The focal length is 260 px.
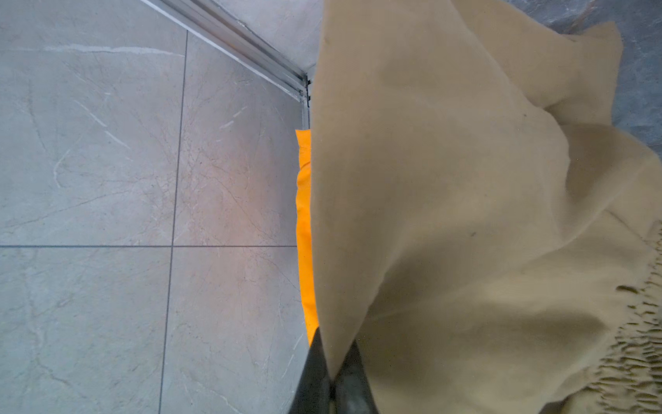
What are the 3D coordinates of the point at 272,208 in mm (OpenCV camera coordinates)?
(-92, 2, 414)

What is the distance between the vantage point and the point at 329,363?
7.5 cm

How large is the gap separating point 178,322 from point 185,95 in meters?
0.251

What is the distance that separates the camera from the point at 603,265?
160 mm

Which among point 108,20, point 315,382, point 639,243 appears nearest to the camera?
point 315,382

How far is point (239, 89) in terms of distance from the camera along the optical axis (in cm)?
39.5

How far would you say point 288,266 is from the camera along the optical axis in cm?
42.6

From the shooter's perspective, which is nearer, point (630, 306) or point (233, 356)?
point (630, 306)

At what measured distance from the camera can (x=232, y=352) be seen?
0.335 meters

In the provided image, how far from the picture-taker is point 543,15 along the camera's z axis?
0.803ft

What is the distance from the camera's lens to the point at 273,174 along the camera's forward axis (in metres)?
0.425

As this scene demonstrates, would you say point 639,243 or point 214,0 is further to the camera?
point 214,0

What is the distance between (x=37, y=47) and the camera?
0.736ft

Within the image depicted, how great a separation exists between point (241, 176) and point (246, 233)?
0.077m

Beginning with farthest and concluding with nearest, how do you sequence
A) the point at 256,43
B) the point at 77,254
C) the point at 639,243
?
1. the point at 256,43
2. the point at 77,254
3. the point at 639,243

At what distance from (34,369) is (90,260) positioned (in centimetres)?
7.7

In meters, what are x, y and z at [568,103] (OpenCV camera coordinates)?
(0.183, -0.075, 0.195)

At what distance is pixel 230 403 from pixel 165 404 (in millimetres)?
77

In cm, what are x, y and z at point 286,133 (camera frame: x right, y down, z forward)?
(-8.0, -12.4, 46.2)

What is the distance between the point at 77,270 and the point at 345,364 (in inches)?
10.72

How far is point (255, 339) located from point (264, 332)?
0.049 feet

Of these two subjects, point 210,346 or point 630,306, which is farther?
point 210,346

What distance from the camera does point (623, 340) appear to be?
181 millimetres
